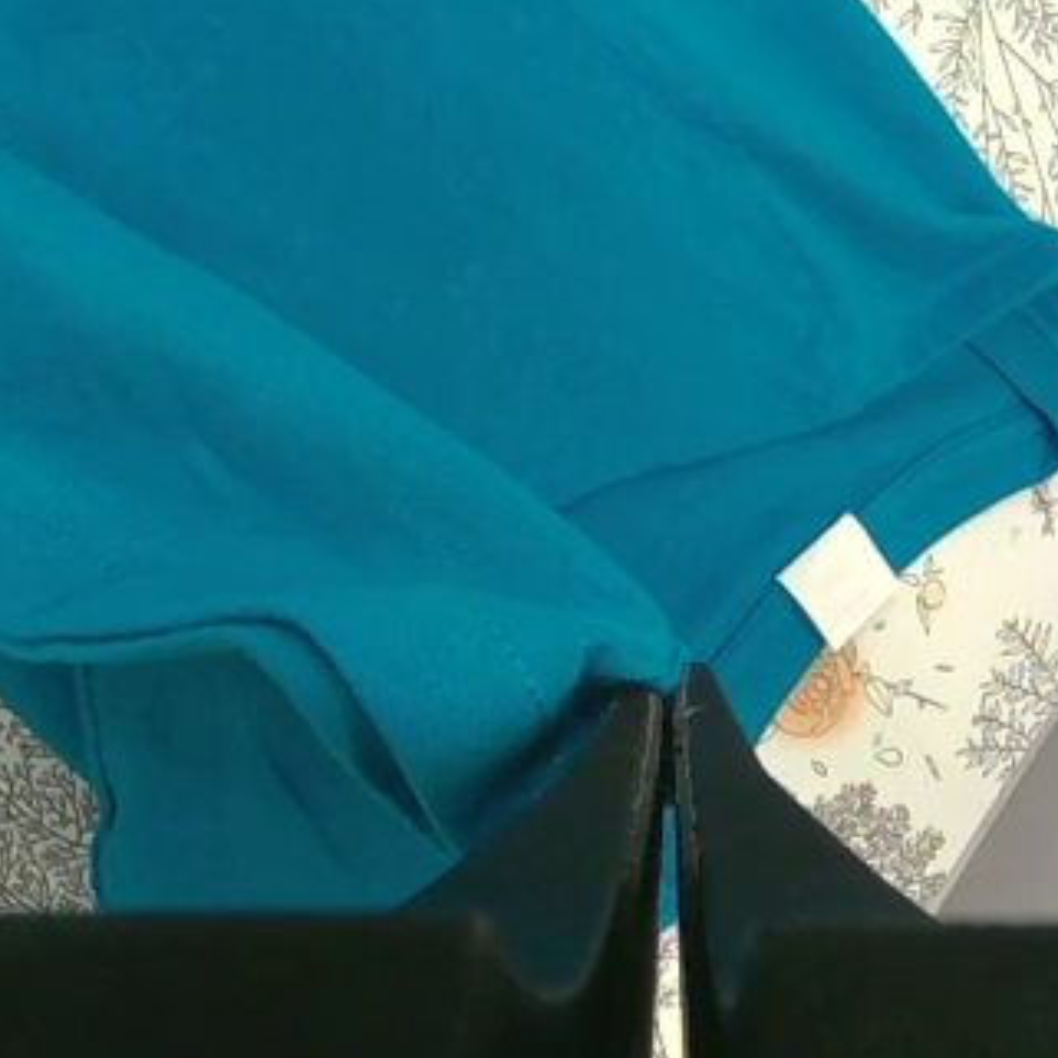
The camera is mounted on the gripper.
To grasp the white label, the gripper must open about 24 mm.
The camera sees the cloth at a depth of 252 mm.
The depth at the white label is 316 mm.
